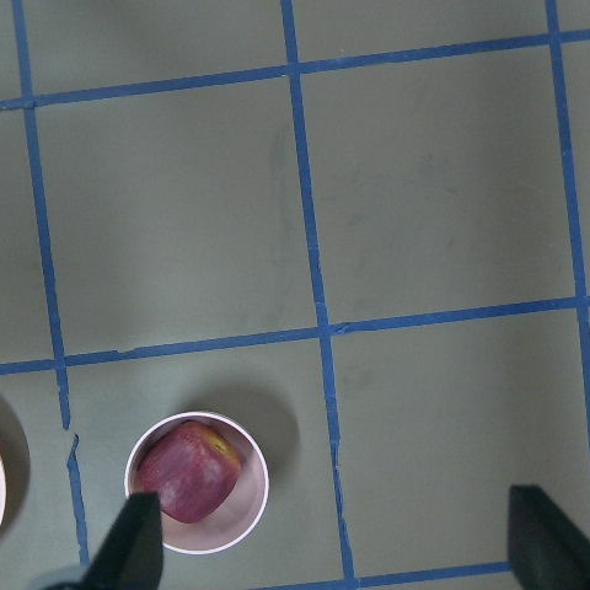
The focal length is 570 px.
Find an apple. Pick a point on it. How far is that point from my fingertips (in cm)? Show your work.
Where the fingertips would meet: pixel (331, 502), depth ~ 16.0 cm
Apple: pixel (192, 466), depth ~ 47.8 cm
Forward = object depth - fingertip depth = 47.8 - 16.0 = 31.8 cm
Right of the fingertips ~ -9.2 cm
Down from the fingertips ~ 8.4 cm
Total distance = sqrt(forward**2 + right**2 + down**2) = sqrt(31.8**2 + (-9.2)**2 + 8.4**2) = 34.2 cm
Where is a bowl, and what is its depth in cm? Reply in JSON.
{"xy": [221, 529], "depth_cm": 50.7}
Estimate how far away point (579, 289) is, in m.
0.518
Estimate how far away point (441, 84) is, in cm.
51.0
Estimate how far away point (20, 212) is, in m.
0.519
